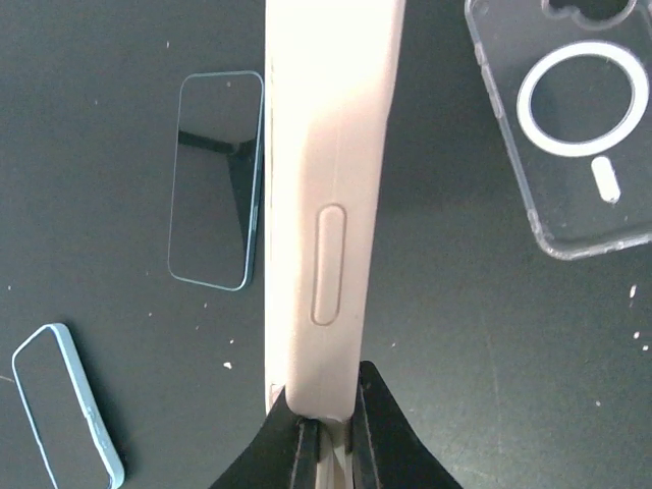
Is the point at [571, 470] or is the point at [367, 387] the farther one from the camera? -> the point at [571, 470]
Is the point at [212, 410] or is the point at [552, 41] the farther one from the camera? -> the point at [212, 410]
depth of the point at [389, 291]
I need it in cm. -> 23.8 centimeters
